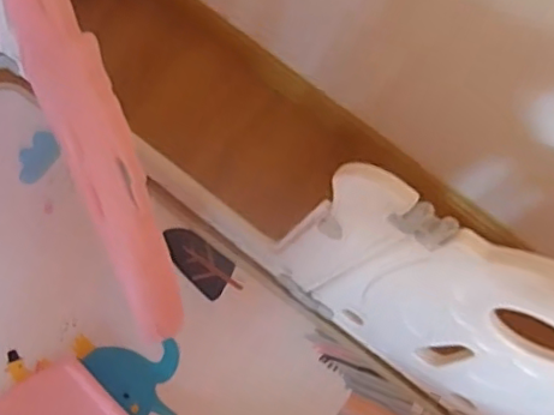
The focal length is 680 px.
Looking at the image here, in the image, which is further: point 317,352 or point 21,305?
point 317,352

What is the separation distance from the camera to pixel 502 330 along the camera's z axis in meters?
1.026

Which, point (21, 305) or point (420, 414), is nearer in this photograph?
point (21, 305)

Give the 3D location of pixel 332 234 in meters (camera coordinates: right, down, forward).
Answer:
(0.071, 0.042, 1.074)

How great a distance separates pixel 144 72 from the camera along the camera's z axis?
4.688 feet

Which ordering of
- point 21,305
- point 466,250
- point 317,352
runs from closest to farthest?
point 466,250
point 21,305
point 317,352

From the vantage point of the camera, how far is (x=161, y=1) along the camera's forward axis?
1427mm

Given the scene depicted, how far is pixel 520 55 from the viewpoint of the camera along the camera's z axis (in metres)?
1.219

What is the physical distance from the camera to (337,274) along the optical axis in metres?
1.182

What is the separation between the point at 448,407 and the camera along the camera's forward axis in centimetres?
136.3

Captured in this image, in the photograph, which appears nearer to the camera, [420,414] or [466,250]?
[466,250]

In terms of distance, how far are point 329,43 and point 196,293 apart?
1.684 feet

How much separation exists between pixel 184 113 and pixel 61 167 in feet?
0.948

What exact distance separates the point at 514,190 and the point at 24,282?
894mm

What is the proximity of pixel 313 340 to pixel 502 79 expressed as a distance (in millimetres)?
538

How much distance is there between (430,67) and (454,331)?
456 mm

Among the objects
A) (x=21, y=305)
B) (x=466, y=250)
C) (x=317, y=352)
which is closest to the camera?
(x=466, y=250)

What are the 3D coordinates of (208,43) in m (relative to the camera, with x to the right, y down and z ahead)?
(-0.146, -0.327, 1.419)

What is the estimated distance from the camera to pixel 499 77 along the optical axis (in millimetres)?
1256

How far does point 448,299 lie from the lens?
1.053 metres

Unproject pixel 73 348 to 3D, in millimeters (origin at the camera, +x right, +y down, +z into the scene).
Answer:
(-377, 264, 1225)

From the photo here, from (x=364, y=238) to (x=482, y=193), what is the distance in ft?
1.378

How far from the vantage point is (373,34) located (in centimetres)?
128.9
